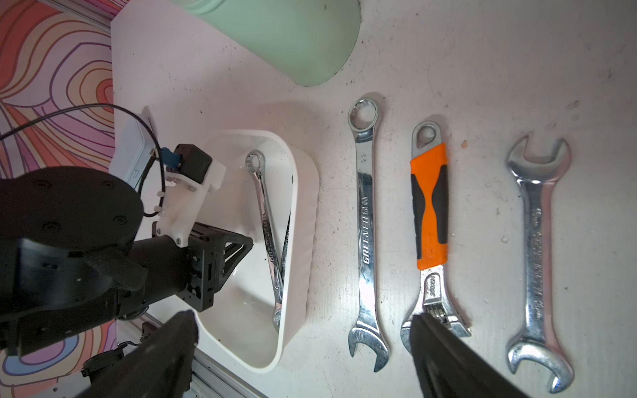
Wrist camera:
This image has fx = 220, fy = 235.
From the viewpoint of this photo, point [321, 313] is 27.3 centimeters away.
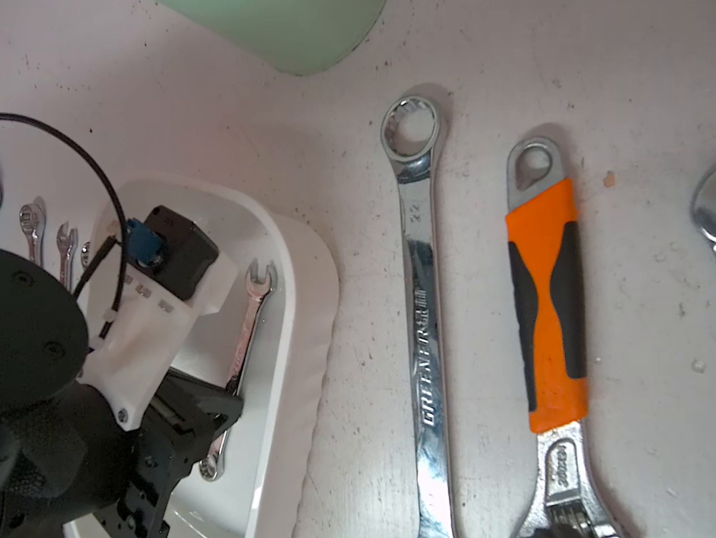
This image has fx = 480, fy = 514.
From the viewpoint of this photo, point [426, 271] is 25.5 centimeters away.
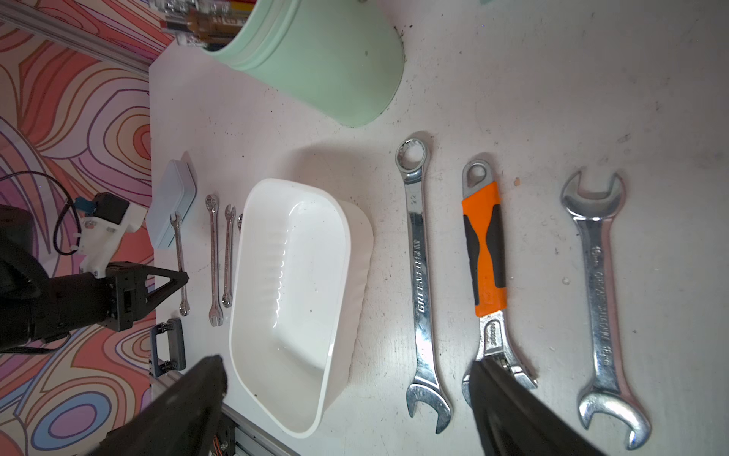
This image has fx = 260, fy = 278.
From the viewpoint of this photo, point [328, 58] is 19.3 centimeters away.
